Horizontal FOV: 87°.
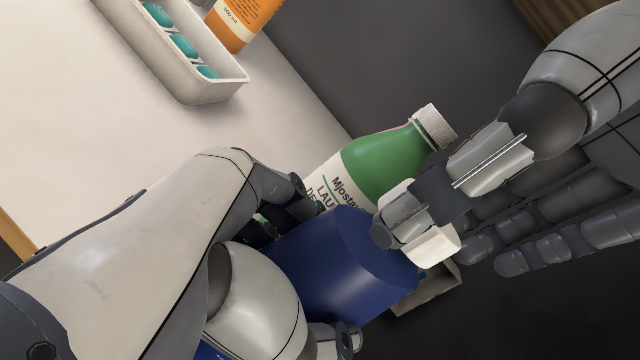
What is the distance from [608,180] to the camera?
0.148 m

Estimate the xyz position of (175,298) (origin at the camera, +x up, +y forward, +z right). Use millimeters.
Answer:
(-27, 76, -32)

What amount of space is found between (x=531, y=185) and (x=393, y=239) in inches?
4.18

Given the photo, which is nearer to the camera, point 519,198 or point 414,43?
point 519,198

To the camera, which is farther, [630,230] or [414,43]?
[414,43]

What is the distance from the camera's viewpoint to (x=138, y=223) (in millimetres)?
84

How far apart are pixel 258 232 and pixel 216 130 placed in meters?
0.229

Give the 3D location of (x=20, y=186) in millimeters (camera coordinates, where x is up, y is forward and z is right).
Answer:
(-4, 195, -173)

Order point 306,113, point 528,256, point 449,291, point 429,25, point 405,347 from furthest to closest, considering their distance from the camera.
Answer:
point 405,347 > point 449,291 > point 429,25 > point 306,113 > point 528,256

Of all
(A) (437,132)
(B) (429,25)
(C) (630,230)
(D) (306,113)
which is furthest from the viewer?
(B) (429,25)

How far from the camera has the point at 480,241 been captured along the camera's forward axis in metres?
0.184

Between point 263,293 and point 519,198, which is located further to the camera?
point 519,198

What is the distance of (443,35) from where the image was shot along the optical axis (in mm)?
756

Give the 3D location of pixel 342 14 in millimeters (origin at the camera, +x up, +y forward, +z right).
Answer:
(390, 794, 53)

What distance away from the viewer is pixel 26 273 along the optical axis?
0.230 ft

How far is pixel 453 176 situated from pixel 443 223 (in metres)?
0.015

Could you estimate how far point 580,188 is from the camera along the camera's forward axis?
6.19 inches

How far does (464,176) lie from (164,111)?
0.320m

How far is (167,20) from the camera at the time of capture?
16.74 inches

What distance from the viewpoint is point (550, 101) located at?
0.092m

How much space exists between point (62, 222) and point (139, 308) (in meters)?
0.175

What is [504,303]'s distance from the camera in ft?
2.952

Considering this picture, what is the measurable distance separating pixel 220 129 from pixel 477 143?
34.6 cm
